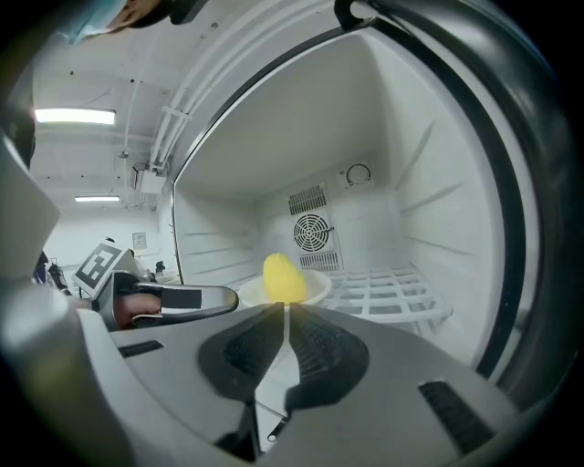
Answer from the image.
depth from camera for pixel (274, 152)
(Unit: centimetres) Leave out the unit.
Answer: 21
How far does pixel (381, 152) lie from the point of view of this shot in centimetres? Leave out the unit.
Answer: 19
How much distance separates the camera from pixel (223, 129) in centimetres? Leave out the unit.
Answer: 14
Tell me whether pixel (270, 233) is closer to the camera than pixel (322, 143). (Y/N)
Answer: N
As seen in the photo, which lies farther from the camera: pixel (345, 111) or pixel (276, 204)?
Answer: pixel (276, 204)
